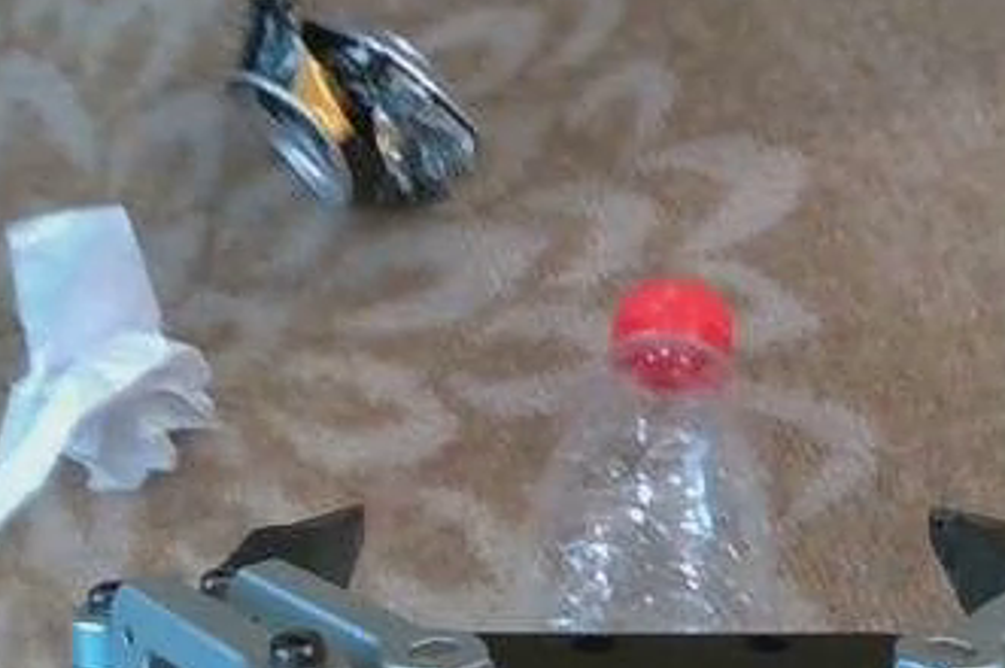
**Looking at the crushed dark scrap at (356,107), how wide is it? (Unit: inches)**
2.8 in

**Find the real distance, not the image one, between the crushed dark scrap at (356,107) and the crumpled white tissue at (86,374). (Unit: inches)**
4.0 in

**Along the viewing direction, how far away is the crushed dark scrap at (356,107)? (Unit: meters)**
0.339 m

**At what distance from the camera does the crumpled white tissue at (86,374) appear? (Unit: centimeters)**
29.8 cm

